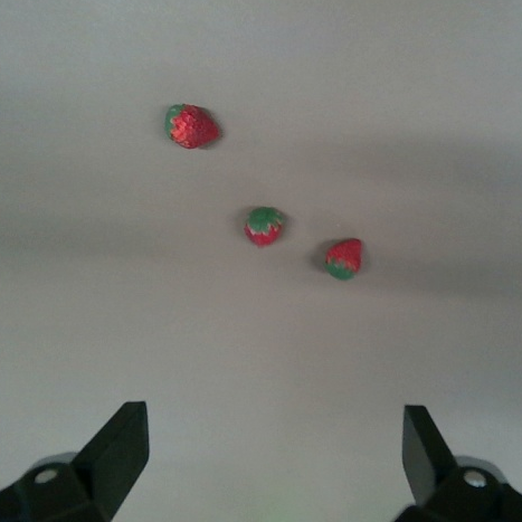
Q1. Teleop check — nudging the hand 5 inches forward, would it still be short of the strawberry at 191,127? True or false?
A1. true

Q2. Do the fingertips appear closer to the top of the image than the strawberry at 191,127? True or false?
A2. false

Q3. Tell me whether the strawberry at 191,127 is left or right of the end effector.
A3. left

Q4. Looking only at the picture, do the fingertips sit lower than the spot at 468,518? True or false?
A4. false

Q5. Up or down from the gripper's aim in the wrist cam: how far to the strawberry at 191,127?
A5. up 5.3 inches

